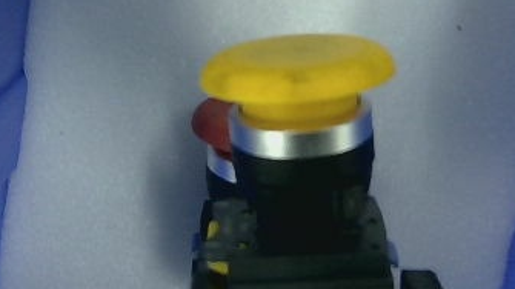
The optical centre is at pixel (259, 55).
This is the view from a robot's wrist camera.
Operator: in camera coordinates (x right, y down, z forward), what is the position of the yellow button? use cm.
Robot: (0.6, 0.5, 13.9)
